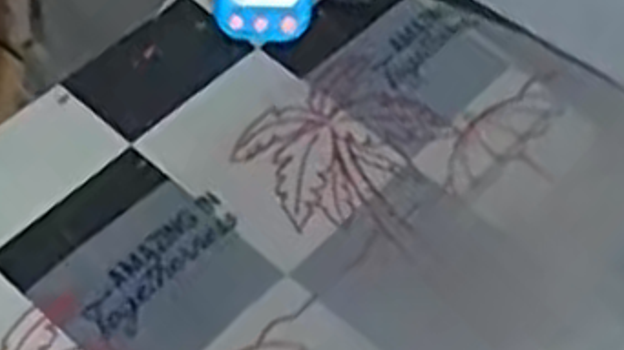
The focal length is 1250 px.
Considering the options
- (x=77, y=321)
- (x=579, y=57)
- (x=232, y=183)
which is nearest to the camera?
(x=77, y=321)

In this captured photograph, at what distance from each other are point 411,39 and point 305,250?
0.205 metres

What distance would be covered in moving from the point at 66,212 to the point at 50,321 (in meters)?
0.081

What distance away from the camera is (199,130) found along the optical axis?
85.5 cm

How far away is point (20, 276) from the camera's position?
764 millimetres

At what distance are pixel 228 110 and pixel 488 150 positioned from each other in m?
0.184

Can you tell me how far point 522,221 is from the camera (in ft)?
2.792

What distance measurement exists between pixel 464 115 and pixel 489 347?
7.36 inches

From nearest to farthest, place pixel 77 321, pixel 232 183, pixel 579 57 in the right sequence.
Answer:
pixel 77 321 < pixel 232 183 < pixel 579 57

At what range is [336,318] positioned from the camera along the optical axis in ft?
2.585

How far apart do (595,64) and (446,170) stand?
0.597ft

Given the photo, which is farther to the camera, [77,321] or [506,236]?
[506,236]

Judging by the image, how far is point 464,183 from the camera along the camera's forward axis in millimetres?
867

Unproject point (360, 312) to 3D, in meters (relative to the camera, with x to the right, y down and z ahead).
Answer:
(0.030, 0.087, 0.795)

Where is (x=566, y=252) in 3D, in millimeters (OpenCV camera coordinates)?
(168, 51, 838)

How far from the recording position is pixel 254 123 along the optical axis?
2.837 ft

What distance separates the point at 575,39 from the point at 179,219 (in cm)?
36.0

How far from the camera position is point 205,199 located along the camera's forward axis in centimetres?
82.2

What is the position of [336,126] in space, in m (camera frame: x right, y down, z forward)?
(0.017, -0.034, 0.875)

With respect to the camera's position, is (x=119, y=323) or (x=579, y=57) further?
(x=579, y=57)

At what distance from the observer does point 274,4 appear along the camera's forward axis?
89.9 centimetres

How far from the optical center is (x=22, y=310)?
75.0cm
